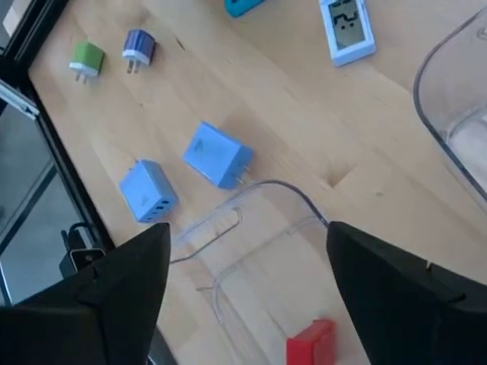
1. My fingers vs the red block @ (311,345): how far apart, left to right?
1.9 inches to the right
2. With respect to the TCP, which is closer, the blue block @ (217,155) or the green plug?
the blue block
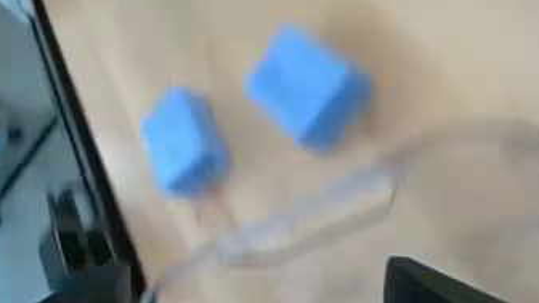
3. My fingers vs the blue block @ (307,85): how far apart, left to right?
1.5 inches to the right
